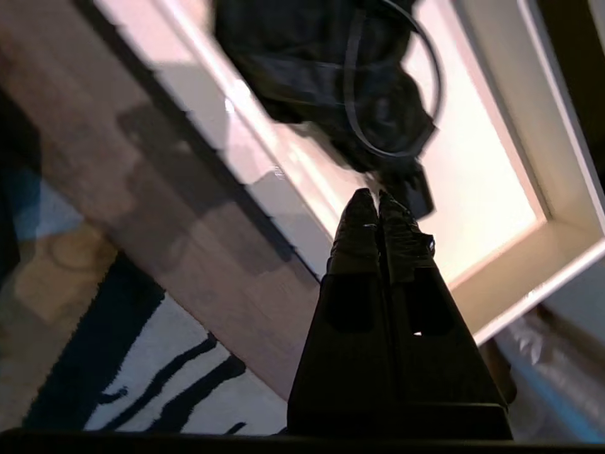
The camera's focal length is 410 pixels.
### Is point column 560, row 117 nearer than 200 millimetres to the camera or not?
Nope

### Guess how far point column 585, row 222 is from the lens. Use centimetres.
32.4

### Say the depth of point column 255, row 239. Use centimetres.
64.4

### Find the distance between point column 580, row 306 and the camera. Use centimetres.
44.0

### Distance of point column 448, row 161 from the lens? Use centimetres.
33.1

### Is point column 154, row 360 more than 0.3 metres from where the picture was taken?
Yep

